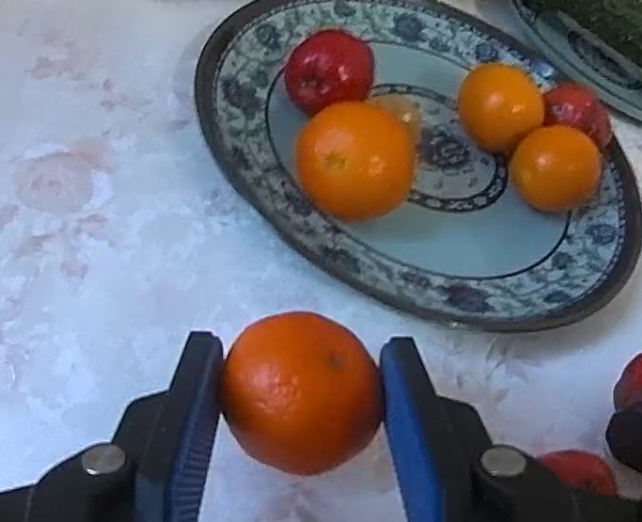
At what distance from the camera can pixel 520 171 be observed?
7.57 inches

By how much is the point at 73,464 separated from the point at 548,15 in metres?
0.357

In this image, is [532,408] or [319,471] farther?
[532,408]

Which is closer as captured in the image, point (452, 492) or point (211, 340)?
point (452, 492)

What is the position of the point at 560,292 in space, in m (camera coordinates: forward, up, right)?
(0.174, -0.011, 0.077)

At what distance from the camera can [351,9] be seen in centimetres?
24.1

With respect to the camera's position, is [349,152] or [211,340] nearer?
[211,340]

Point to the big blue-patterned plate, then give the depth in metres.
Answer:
(588, 286), 0.177 metres

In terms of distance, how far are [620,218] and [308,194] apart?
0.406 ft

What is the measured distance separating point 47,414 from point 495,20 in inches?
12.18

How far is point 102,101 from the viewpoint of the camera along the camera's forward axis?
189 mm

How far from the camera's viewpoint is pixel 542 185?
0.618ft

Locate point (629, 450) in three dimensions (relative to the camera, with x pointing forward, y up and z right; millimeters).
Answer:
(139, -55, 86)

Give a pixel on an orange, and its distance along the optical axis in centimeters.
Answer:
(302, 391), 10.7 centimeters

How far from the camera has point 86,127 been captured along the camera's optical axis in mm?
180

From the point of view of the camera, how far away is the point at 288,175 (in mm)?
183

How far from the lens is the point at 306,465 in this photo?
0.371 ft

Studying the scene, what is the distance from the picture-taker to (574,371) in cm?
17.3

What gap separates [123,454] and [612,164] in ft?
0.711

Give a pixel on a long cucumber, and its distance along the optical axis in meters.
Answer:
[631,13], 0.263 meters
